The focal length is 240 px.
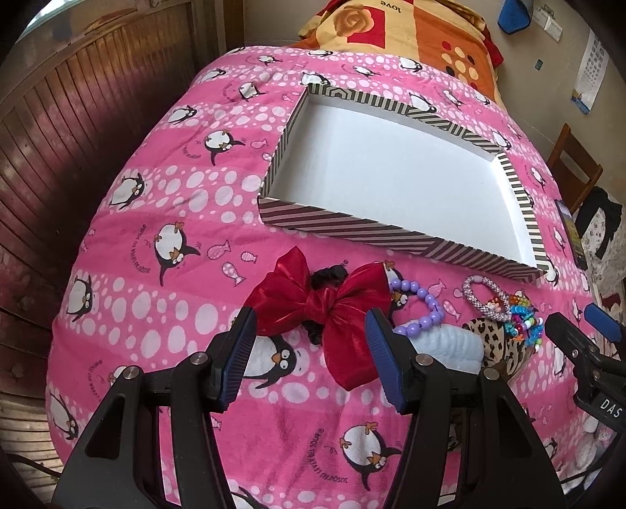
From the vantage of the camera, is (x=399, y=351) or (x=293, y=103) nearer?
(x=399, y=351)

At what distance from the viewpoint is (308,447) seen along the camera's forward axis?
5.25 inches

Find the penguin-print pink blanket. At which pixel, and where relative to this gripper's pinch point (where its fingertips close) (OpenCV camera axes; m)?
[164, 188], offset (-0.152, -0.106, 0.083)

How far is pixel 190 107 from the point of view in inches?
10.87

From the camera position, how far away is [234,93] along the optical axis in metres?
0.299

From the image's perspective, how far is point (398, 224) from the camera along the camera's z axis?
0.731 ft

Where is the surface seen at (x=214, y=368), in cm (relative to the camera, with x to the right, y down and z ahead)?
(-3.3, 3.9, 7.4)

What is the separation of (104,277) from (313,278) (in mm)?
201

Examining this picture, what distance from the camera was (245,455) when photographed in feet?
0.414

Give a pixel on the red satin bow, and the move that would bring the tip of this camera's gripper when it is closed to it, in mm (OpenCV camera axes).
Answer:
(325, 309), offset (10, -1, 21)

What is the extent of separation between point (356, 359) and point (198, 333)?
11.6 cm

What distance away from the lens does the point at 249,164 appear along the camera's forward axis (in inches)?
9.35

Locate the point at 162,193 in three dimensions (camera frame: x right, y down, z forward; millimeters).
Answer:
(-153, -66, 211)

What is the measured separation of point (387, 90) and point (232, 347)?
1.458 feet

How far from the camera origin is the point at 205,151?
0.238 meters

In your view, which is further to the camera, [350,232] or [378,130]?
[378,130]

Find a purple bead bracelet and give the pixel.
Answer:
(423, 309)

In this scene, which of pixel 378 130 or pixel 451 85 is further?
pixel 451 85

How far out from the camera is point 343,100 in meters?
0.291

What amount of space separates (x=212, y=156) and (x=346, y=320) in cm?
21.8
